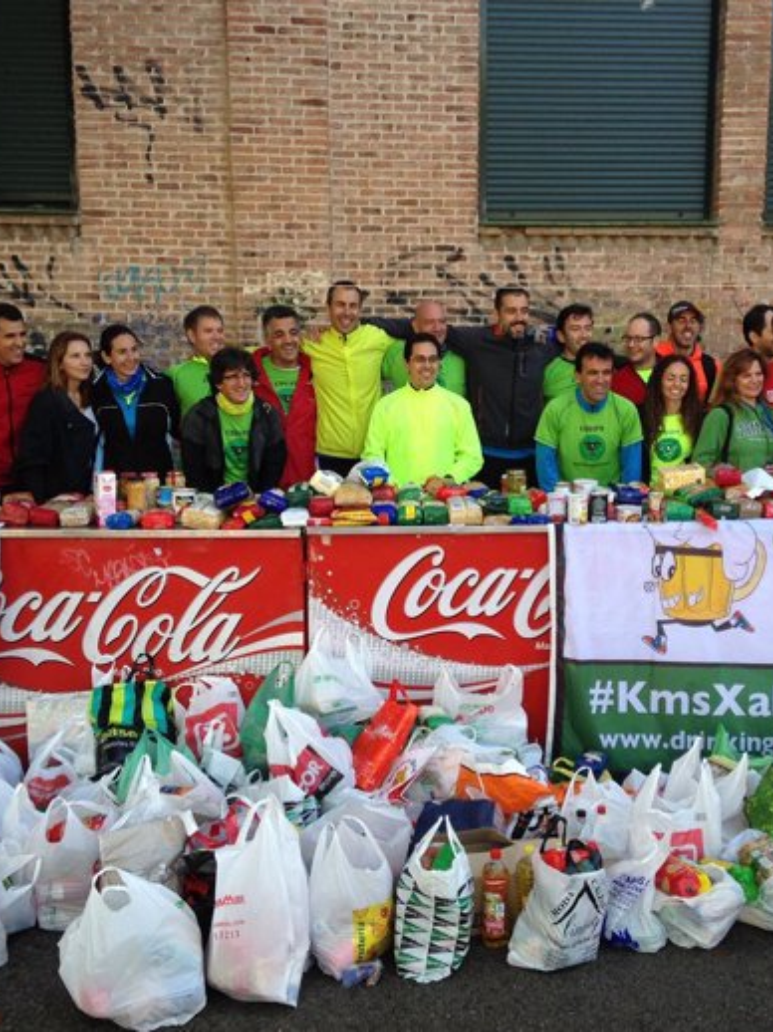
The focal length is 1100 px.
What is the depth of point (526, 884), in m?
4.07
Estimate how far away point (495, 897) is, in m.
3.98
